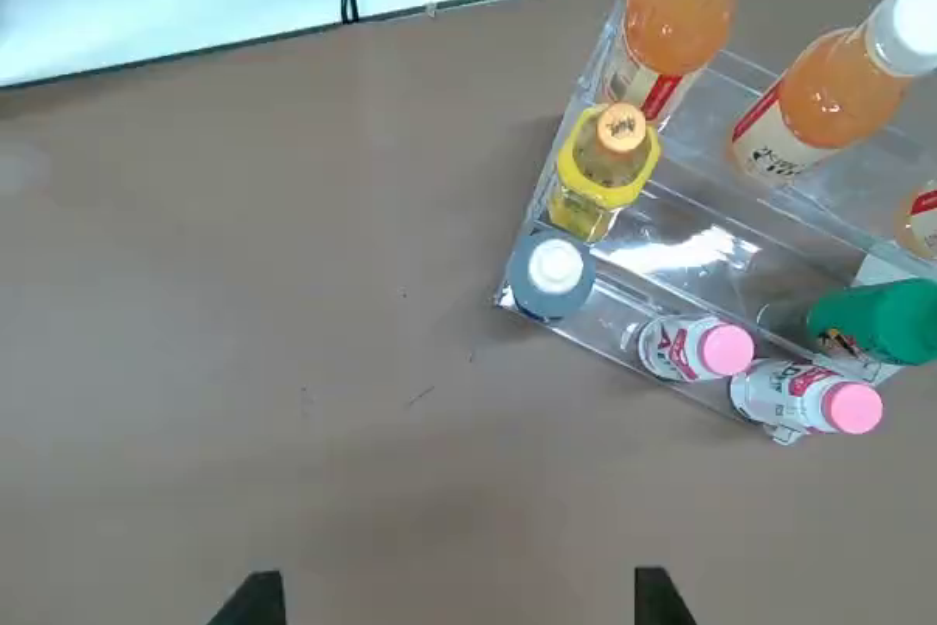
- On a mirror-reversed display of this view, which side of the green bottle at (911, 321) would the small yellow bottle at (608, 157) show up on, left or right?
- Right
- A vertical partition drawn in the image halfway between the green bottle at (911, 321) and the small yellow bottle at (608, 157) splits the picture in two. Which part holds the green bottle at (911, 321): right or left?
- Right
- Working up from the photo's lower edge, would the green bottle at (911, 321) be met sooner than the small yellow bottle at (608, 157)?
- Yes
